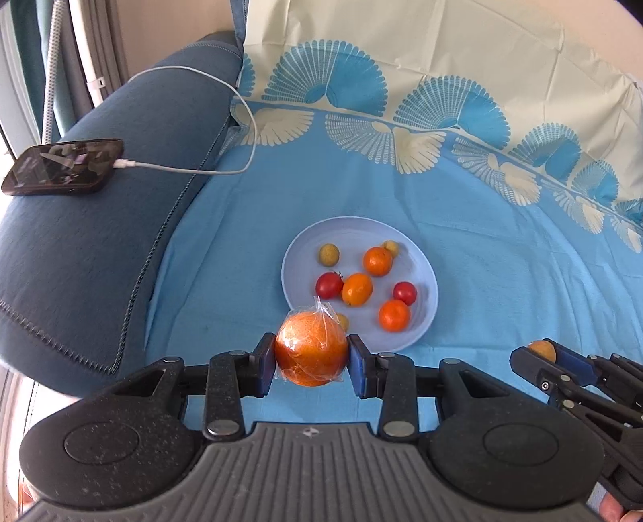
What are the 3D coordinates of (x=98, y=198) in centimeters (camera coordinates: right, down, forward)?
(-20.6, -6.7, 22.7)

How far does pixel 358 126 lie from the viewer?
1.830 feet

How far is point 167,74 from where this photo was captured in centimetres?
36.6

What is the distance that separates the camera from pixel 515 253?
43.3 cm

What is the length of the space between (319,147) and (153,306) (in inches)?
15.47

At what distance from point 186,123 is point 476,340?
48.8 centimetres

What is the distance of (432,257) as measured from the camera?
0.409m

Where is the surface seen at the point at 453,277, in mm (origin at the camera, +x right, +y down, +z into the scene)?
(198, 12, 393)

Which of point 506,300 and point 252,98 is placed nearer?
point 506,300

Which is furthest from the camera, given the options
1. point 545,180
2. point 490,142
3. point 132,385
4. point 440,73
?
point 545,180

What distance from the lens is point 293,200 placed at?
43.6 cm

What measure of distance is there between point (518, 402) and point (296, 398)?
253 mm

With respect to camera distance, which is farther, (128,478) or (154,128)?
(154,128)

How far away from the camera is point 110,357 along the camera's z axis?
8.84 inches

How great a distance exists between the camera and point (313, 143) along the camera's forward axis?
1.728 ft

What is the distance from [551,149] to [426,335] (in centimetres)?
59.9

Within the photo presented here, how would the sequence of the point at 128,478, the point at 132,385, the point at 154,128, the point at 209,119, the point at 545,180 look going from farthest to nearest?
the point at 545,180
the point at 209,119
the point at 154,128
the point at 132,385
the point at 128,478

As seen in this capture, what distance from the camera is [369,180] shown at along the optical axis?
0.475m

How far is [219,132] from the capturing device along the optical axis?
470mm

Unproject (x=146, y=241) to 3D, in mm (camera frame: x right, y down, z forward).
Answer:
(-192, -31, 304)

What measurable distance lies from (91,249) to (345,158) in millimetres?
425

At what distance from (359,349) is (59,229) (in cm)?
26.6

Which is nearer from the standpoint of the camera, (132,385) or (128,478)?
(128,478)
